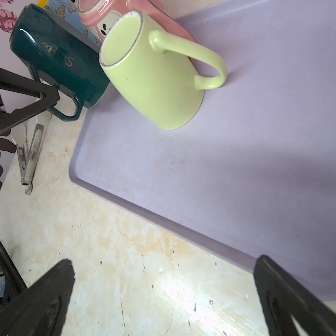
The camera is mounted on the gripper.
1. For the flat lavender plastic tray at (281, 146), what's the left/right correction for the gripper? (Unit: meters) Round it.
Right by 0.10 meters
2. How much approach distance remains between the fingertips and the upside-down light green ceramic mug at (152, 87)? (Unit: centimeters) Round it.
14 centimeters
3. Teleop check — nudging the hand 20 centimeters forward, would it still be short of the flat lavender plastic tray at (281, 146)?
No
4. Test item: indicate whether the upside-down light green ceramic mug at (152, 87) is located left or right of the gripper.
Left
